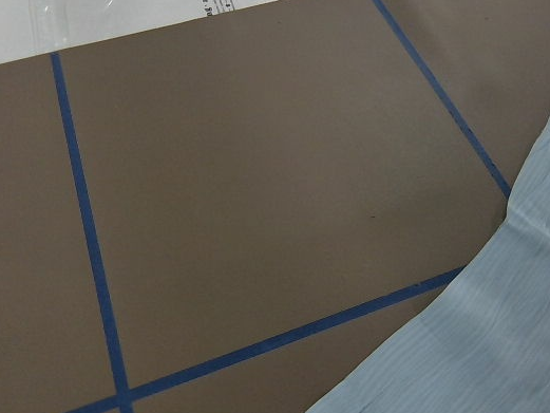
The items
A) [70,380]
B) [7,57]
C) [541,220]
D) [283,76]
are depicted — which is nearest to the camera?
[70,380]

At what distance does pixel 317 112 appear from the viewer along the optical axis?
0.538 m

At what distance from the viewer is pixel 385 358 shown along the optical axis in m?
0.416

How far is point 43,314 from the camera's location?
42.5cm

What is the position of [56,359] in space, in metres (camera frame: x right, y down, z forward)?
(-0.179, 0.126, 0.408)

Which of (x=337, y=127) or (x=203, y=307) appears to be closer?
(x=203, y=307)

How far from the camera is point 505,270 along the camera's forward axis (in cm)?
45.5

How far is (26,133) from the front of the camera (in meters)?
0.511

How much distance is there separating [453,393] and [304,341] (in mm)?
128

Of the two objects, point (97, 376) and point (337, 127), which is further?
point (337, 127)

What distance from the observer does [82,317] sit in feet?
1.395

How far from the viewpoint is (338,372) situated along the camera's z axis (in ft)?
1.349

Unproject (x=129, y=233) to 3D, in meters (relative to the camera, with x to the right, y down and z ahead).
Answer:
(-0.136, 0.026, 0.463)

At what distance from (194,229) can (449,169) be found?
0.268 m

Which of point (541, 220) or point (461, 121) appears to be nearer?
point (541, 220)

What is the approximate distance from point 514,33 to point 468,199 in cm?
26.2

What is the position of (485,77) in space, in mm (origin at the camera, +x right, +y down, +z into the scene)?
(247, -151, 570)

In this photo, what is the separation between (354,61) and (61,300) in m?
0.403

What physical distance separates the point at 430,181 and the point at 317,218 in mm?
126

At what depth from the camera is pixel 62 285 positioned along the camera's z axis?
1.435 feet

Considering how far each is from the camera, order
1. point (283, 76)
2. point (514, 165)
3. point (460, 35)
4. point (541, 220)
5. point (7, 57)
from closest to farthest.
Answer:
1. point (541, 220)
2. point (514, 165)
3. point (283, 76)
4. point (460, 35)
5. point (7, 57)

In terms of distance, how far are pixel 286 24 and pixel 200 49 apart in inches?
4.42

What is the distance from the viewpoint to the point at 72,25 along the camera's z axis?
2.381ft
